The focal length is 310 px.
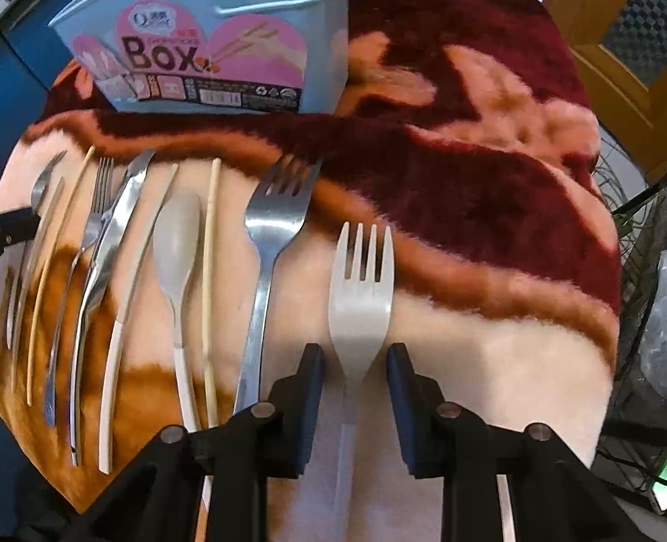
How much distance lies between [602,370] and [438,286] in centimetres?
10.5

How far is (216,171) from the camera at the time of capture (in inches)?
5.70

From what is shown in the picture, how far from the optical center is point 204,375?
0.122 metres

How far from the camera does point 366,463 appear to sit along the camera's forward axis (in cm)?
10.9

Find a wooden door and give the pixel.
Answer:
(652, 16)

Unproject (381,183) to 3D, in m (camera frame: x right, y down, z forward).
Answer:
(0.022, -0.041, 0.138)

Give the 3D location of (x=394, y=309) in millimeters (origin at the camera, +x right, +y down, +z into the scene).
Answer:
(25, 16, 124)

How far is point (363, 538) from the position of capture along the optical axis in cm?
9.8

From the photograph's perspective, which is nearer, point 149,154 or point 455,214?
point 455,214

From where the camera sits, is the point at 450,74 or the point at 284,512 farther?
the point at 450,74

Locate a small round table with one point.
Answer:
(528, 208)

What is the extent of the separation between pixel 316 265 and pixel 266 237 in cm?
2.4

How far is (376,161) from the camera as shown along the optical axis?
0.462 ft

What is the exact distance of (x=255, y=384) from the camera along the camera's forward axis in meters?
0.115

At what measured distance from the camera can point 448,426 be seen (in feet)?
0.213

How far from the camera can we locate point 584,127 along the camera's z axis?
0.476 feet

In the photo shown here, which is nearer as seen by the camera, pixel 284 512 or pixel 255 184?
pixel 284 512

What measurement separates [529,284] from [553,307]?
1.8 centimetres

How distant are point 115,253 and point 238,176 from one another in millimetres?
82

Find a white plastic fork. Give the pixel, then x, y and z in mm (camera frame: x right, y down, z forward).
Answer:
[362,298], at (11, 11, 122)
